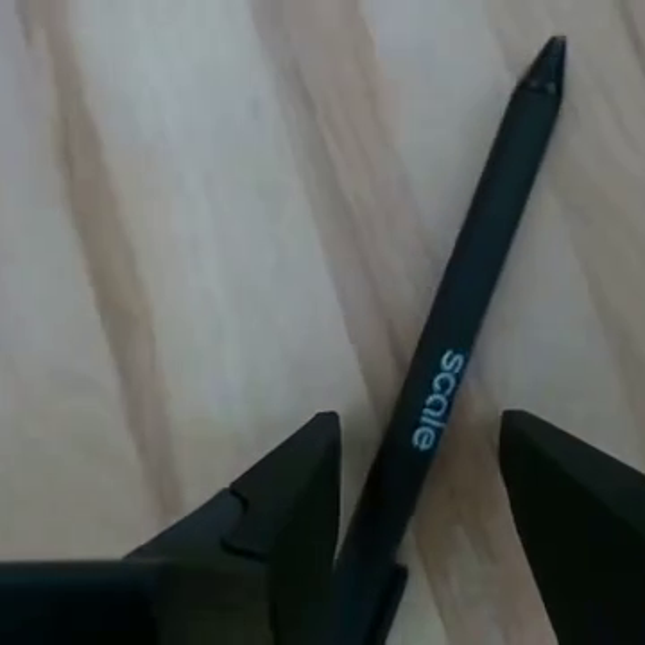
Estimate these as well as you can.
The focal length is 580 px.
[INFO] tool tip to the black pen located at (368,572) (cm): 3
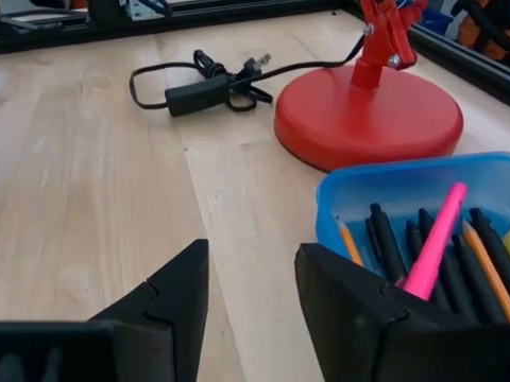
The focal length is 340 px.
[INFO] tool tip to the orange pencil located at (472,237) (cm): 16
